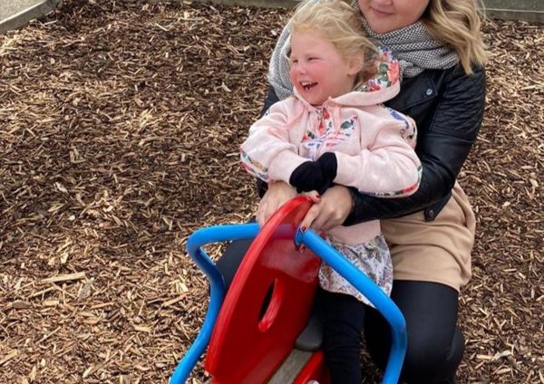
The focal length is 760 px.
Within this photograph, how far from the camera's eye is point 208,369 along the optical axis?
1762 millimetres

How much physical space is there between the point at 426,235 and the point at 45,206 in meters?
1.89

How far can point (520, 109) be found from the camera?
14.0 ft

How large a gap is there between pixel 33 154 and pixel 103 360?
1417 millimetres

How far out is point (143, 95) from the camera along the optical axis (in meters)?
4.33

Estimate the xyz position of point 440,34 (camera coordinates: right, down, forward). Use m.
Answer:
(0.50, -0.47, 2.27)

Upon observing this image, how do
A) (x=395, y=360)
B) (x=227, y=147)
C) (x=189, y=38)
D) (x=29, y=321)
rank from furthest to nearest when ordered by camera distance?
1. (x=189, y=38)
2. (x=227, y=147)
3. (x=29, y=321)
4. (x=395, y=360)

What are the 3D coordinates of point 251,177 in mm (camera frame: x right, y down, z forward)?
(-100, -69, 3754)

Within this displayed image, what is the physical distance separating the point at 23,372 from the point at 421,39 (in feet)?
6.17

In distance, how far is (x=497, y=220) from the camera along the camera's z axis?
140 inches

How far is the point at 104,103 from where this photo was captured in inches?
168

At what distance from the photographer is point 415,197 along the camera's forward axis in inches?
89.0

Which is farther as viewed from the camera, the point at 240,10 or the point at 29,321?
the point at 240,10

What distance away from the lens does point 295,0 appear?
521cm

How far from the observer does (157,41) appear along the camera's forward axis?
4820mm

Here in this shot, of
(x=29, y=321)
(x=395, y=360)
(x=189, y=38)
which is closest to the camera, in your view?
(x=395, y=360)

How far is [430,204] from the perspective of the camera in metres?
2.35

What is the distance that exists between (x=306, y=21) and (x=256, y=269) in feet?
2.55

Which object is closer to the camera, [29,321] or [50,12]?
[29,321]

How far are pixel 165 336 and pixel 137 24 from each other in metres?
2.67

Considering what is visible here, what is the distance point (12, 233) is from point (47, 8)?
2290mm

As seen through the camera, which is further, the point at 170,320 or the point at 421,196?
the point at 170,320

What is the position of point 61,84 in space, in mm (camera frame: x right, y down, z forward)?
(-1223, -623, 4434)
